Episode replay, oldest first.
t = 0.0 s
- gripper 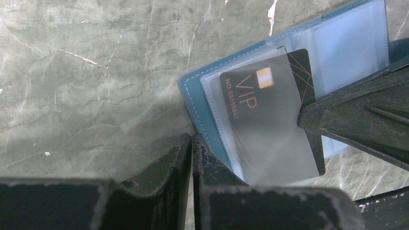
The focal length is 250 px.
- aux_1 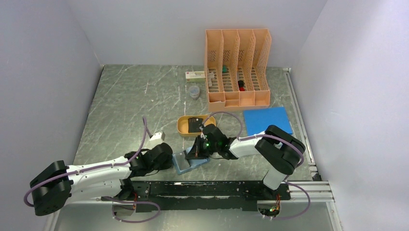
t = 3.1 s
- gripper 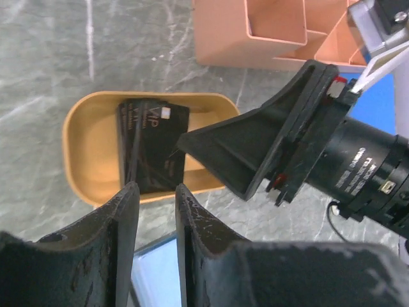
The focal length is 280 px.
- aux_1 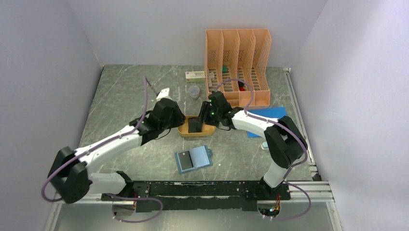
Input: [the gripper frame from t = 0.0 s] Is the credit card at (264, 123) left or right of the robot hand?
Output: right
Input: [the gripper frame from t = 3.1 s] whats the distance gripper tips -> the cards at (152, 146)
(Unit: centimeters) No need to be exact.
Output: 13 centimetres
